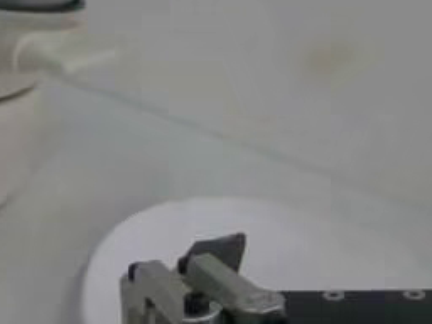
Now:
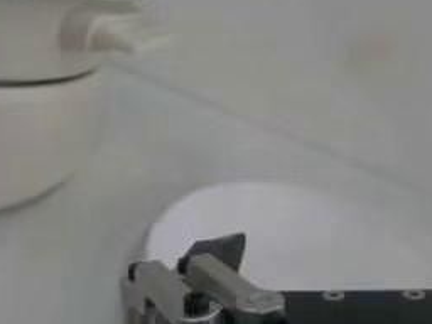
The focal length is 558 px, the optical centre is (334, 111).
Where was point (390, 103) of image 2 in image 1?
[352, 110]
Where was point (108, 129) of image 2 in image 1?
[59, 146]
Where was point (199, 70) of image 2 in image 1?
[157, 82]
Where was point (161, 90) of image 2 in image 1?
[118, 103]
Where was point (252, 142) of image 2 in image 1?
[212, 154]
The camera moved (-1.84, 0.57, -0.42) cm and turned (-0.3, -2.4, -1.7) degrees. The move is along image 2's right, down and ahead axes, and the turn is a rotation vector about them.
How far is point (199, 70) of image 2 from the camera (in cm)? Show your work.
Match in image 1: (157, 82)
Lens distortion: small
Without the rotation = (157, 82) rotated by (0.3, 2.4, 1.7) degrees = (183, 75)
Parallax in x = 183 - 199 = -16 px
Pixels from centre = 183 - 334 = -151 px
Depth = (focal length * move right - pixels from centre * move ahead) / parallax = (558 * (-1.84) - (-151) * (-0.42)) / (-16) = (-1026.72 - 63.42) / (-16) = -1090.14 / (-16) = 68.1 cm
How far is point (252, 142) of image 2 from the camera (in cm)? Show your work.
Match in image 1: (212, 154)
Lens distortion: small
Without the rotation = (212, 154) rotated by (0.3, 2.4, 1.7) degrees = (235, 147)
Parallax in x = 235 - 252 = -17 px
Pixels from centre = 235 - 334 = -99 px
Depth = (focal length * move right - pixels from centre * move ahead) / parallax = (558 * (-1.84) - (-99) * (-0.42)) / (-17) = (-1026.72 - 41.58) / (-17) = -1068.3 / (-17) = 62.8 cm
